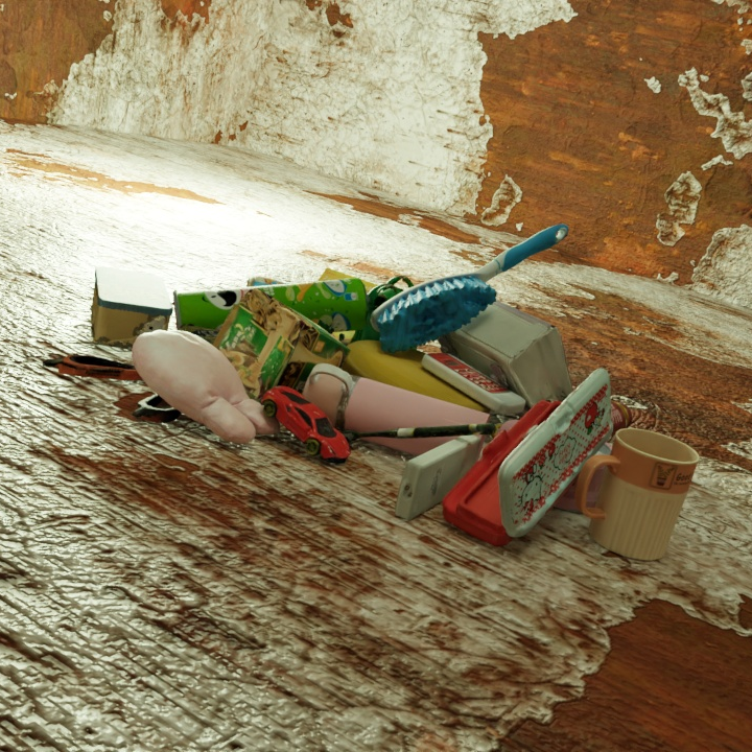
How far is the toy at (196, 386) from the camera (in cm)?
96.3
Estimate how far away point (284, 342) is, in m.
1.022
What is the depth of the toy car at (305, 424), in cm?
96.8
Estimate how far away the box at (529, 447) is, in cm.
90.8
